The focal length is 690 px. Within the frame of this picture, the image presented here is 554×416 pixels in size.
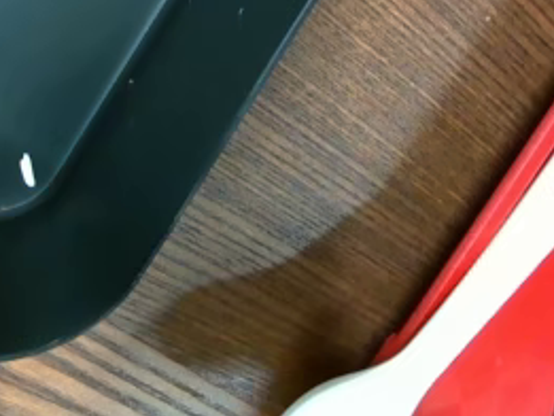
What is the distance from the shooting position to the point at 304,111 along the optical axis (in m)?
0.158

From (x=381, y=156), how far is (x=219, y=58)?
6.5cm

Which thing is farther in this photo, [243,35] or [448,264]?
[448,264]

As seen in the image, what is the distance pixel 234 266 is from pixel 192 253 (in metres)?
0.011

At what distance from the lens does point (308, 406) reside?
150 millimetres

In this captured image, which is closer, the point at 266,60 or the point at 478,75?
the point at 266,60

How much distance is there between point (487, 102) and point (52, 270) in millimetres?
114

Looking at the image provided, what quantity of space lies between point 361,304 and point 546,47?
0.080 meters

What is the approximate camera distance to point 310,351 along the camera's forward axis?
17.9 centimetres

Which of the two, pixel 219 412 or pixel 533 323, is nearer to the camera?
pixel 219 412

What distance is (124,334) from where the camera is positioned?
0.158 meters

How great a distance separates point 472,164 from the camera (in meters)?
0.180

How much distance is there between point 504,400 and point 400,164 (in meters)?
0.083

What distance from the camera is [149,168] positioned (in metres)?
0.118

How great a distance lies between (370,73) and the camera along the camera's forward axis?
161 mm

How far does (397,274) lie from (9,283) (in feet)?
0.327

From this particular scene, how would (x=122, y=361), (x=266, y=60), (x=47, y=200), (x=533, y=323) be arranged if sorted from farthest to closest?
(x=533, y=323), (x=122, y=361), (x=47, y=200), (x=266, y=60)

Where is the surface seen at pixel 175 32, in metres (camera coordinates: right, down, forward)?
(-0.020, -0.034, 0.133)

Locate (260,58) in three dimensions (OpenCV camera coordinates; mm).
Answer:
(-3, -23, 106)

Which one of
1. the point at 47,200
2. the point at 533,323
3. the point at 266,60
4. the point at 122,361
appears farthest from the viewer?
the point at 533,323

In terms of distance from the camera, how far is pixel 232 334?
0.553 ft

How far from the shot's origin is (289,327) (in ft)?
0.571

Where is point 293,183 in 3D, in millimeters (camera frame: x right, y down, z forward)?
(4, -6, 162)
